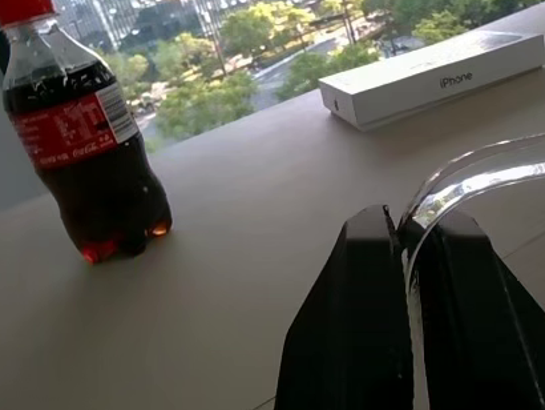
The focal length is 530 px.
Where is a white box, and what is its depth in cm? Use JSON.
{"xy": [378, 93], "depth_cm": 42.0}
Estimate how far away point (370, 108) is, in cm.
41.9
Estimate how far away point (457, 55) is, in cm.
45.2
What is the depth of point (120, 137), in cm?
28.5
